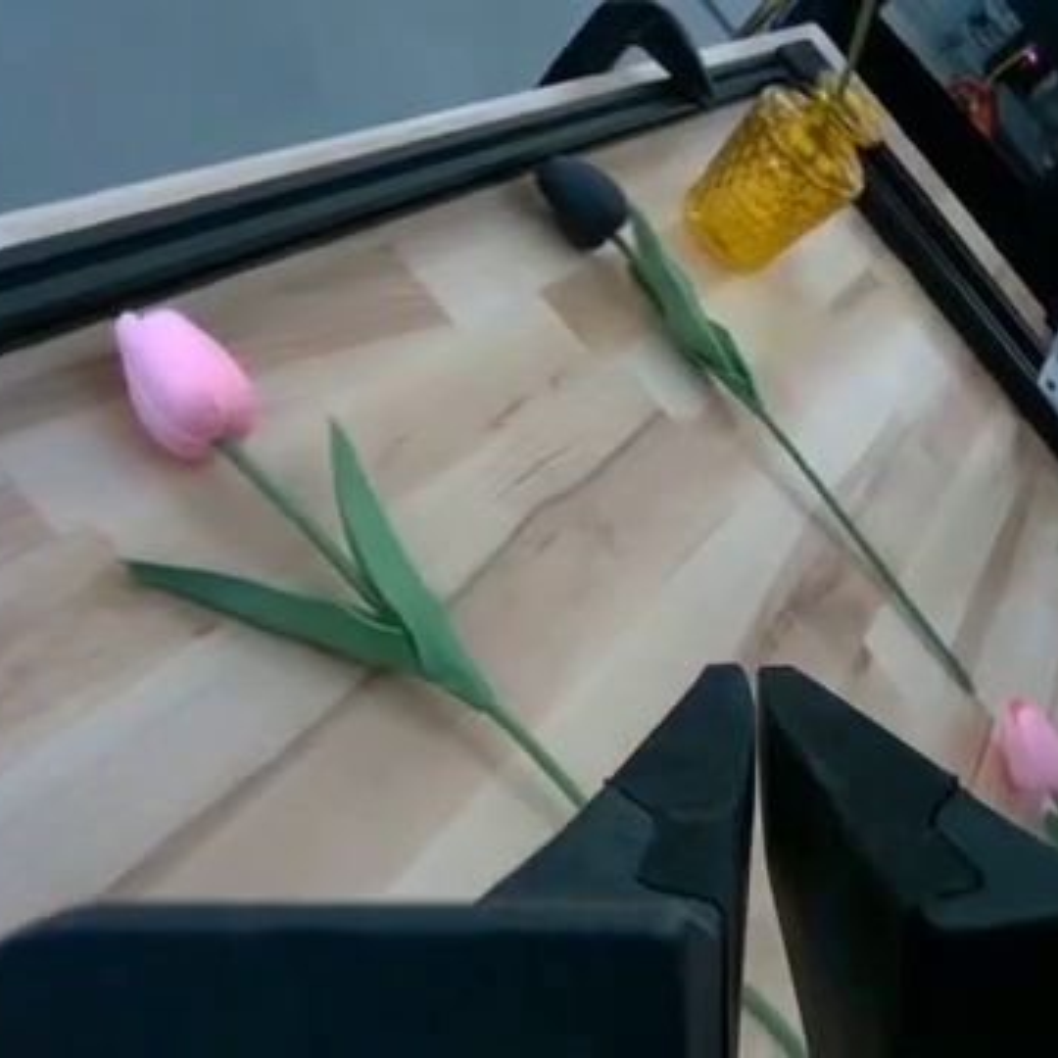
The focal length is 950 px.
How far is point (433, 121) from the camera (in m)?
0.426
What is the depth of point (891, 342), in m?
0.618
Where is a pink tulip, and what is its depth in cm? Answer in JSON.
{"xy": [180, 383], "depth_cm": 26.6}
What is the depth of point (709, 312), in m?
0.498
